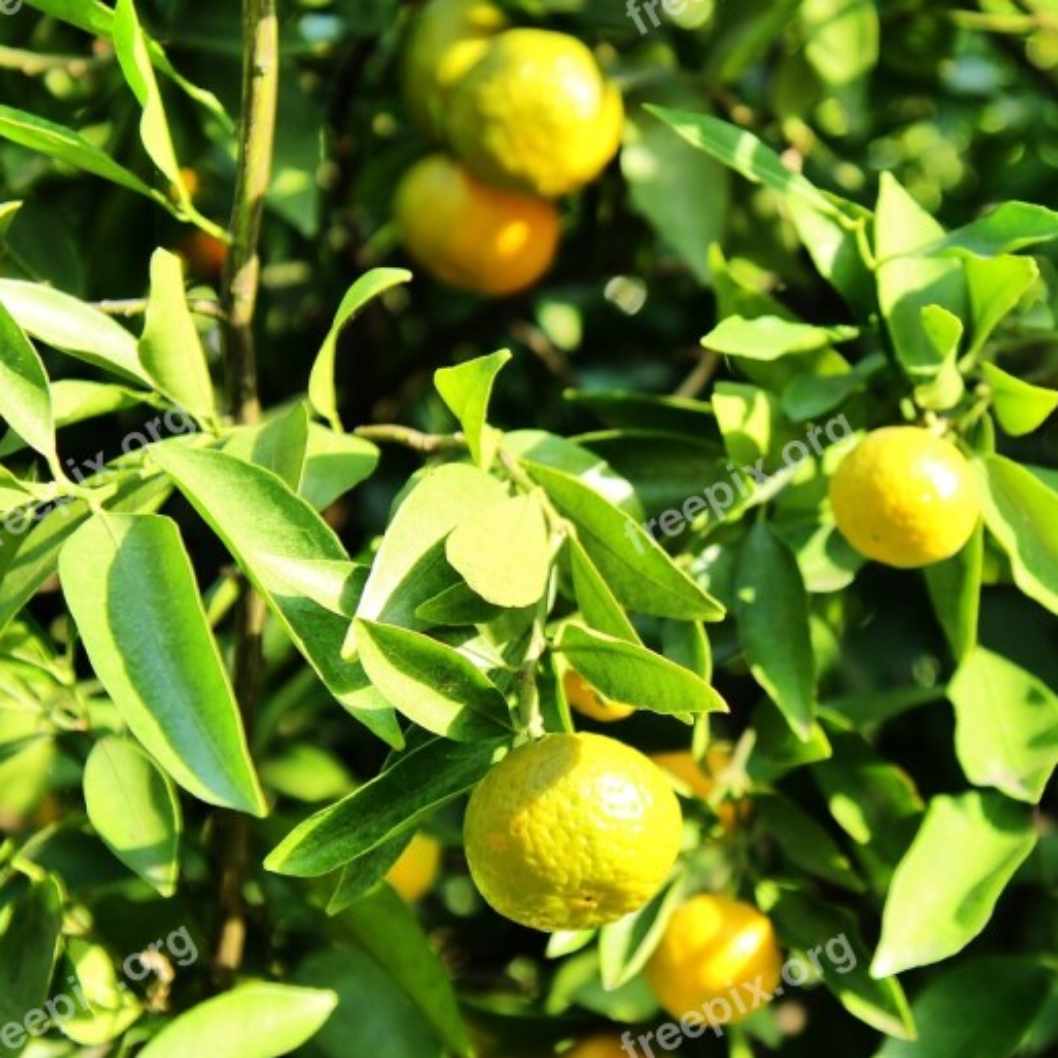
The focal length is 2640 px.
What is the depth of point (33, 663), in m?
0.676
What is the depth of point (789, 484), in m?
0.670
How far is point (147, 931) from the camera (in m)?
0.711
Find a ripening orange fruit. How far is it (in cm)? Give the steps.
Position in the image: (474, 229)
Edge pixels: (398, 192), (548, 266)
Apparent size = √((548 − 398)² + (266 − 192)²) = 167 px
Real size ≈ 5.0 cm
Distance from the camera = focal length × real size ÷ apparent size = 2640 × 5.0 ÷ 167 = 79.0 cm
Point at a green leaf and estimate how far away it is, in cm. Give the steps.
Position in the image: (260, 552)
Edge pixels: (184, 445), (398, 744)
Apparent size = √((398 − 184)² + (744 − 445)²) = 368 px
Real size ≈ 8.0 cm
Distance from the camera = focal length × real size ÷ apparent size = 2640 × 8.0 ÷ 368 = 57.4 cm
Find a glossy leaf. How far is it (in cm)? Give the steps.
Position in the image: (159, 653)
Edge pixels: (95, 515), (235, 809)
Apparent size = √((235 − 95)² + (809 − 515)²) = 326 px
Real size ≈ 7.0 cm
Distance from the camera = focal length × real size ÷ apparent size = 2640 × 7.0 ÷ 326 = 56.7 cm
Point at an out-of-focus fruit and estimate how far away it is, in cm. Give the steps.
Position in the image: (536, 114)
Edge pixels: (449, 101), (622, 126)
Apparent size = √((622 − 449)² + (126 − 101)²) = 175 px
Real size ≈ 5.0 cm
Distance from the camera = focal length × real size ÷ apparent size = 2640 × 5.0 ÷ 175 = 75.4 cm
